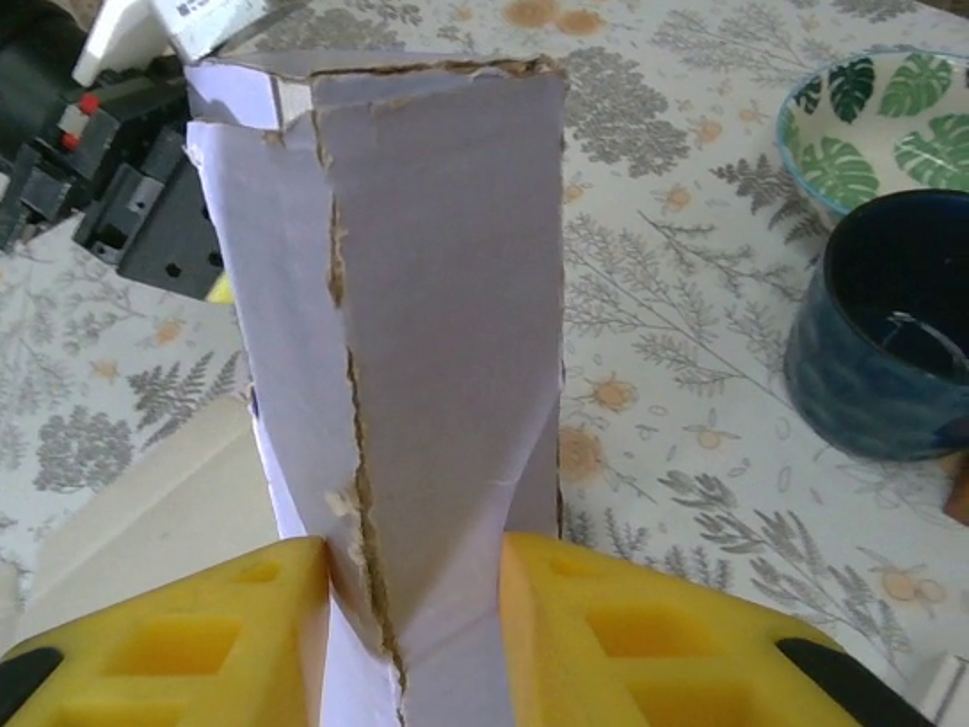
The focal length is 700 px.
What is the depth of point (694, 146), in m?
0.42
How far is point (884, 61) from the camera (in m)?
0.36
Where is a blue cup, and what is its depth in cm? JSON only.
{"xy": [875, 365], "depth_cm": 25.0}
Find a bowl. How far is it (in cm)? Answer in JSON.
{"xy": [872, 127], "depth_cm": 37.8}
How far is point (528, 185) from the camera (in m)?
0.08
